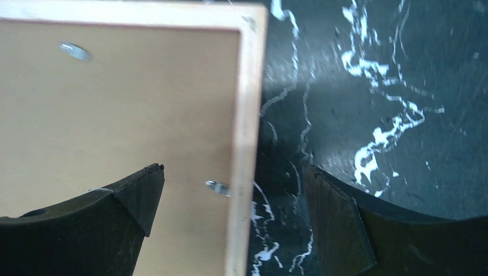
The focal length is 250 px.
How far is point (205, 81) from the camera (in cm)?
18.3
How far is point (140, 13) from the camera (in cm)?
17.2
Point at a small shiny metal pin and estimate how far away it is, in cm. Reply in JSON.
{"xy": [80, 54], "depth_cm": 18.7}
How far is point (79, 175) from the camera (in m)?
0.21
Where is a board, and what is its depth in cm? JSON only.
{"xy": [126, 109], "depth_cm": 19.4}
